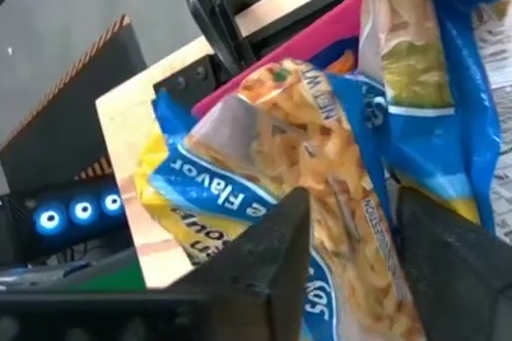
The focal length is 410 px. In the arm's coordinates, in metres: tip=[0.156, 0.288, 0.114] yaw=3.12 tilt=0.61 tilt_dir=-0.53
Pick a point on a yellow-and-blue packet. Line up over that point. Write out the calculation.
Yellow-and-blue packet: at (313, 192)
Where the gripper would land: (354, 204)
Error right in the image ~ -0.007 m
Error up in the image ~ 0.004 m
Image right, in the arm's axes = (cos(yaw), sin(yaw)) = (cos(3.12), sin(3.12)) = (-1.000, 0.022)
Image up, in the arm's axes = (-sin(yaw), cos(yaw)) = (-0.022, -1.000)
Move = error right * image right + error up * image up = -0.007 * (-1.000, 0.022) + 0.004 * (-0.022, -1.000) = (0.007, -0.004) m
Goal = tip + move = (0.156, 0.288) + (0.007, -0.004) = (0.163, 0.284) m
Distance to move = sqrt(0.007**2 + (-0.004)**2) = 0.008 m
Lined up before moving (within 0.02 m)? 0.008 < 0.02, so yes
